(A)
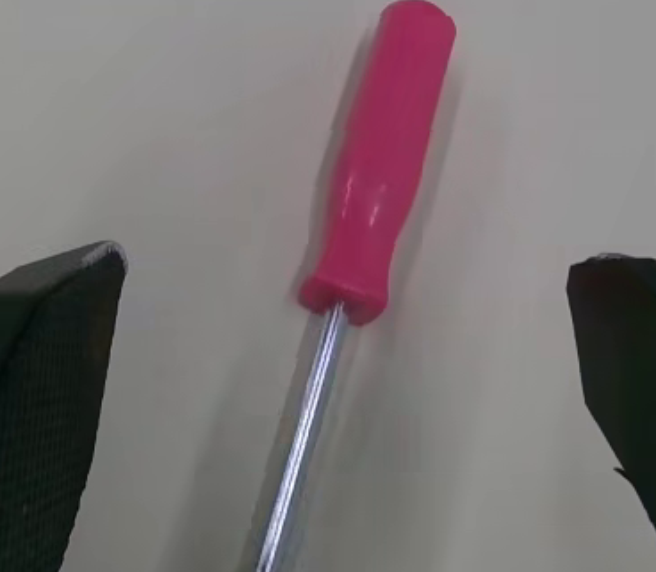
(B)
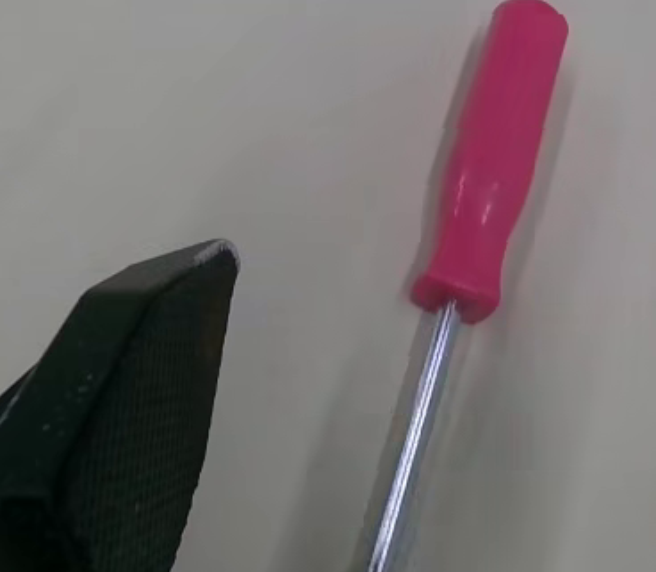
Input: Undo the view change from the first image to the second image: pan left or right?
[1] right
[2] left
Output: 1
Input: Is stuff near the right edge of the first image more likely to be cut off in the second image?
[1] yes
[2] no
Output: 1
